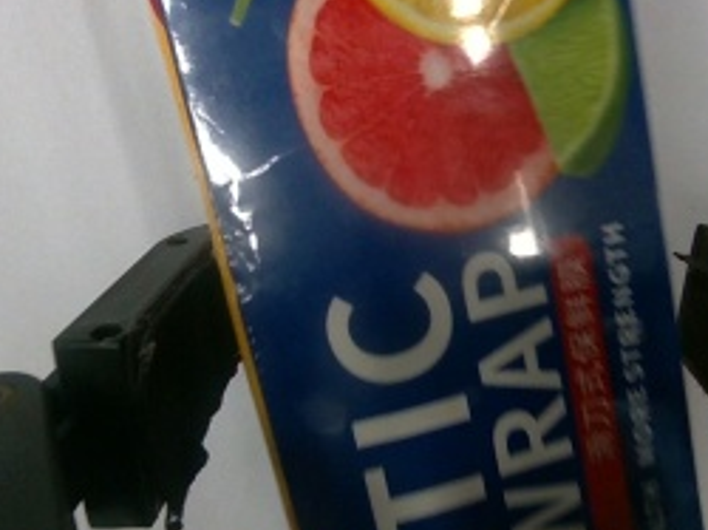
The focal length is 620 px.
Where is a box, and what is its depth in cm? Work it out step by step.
Location: (397, 26)
Edge pixels: (224, 258), (656, 197)
Size in the image = sqrt((656 - 224)^2 + (258 - 197)^2) = 436 px
Actual size ≈ 5.0 cm
Distance = focal length * actual size / size in the image = 620 * 5.0 / 436 = 7.1 cm
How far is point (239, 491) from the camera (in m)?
0.126
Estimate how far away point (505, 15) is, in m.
0.066
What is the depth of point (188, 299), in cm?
7.6
